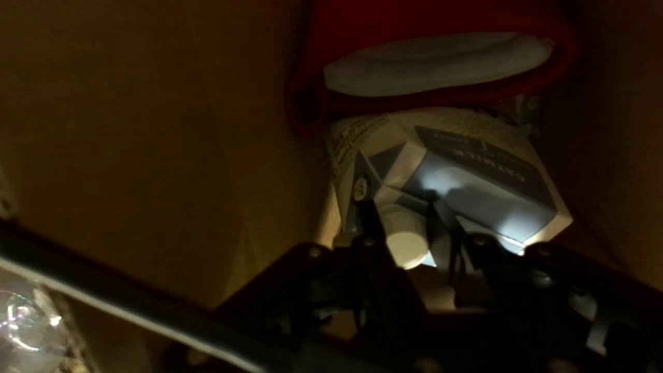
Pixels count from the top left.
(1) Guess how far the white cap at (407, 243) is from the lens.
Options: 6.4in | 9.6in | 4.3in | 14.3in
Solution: 6.4in
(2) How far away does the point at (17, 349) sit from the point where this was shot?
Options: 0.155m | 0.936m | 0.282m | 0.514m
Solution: 0.514m
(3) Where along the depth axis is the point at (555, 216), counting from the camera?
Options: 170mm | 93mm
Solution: 170mm
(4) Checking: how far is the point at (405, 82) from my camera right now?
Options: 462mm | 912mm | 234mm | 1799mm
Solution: 234mm
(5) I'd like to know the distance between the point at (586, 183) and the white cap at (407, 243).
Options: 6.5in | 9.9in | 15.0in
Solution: 6.5in
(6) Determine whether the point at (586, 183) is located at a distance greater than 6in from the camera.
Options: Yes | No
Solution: Yes
